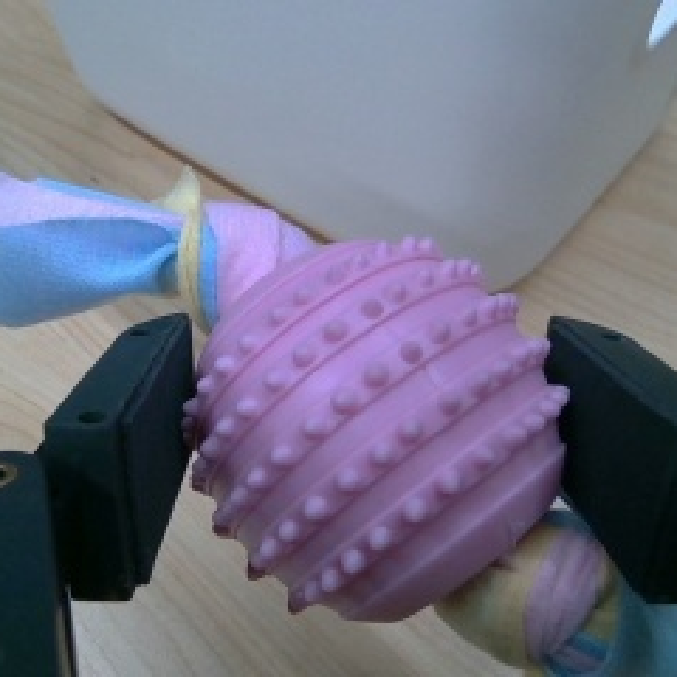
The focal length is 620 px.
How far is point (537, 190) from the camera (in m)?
0.17
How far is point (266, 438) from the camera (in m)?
0.08
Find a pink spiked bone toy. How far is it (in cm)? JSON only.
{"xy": [373, 407], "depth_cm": 7.3}
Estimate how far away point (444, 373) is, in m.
0.07
